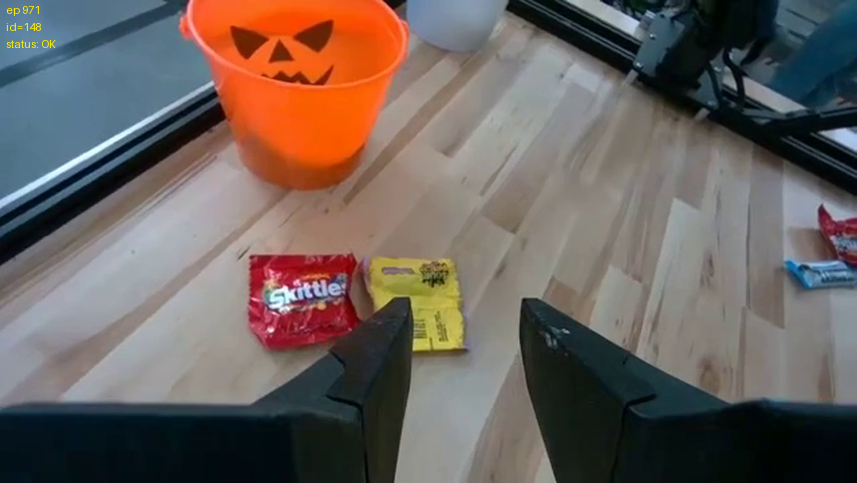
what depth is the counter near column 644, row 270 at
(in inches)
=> Roughly 16.0 in.
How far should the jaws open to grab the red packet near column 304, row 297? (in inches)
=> Roughly 2.8 in.
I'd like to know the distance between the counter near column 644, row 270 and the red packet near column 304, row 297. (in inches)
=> Roughly 12.1 in.
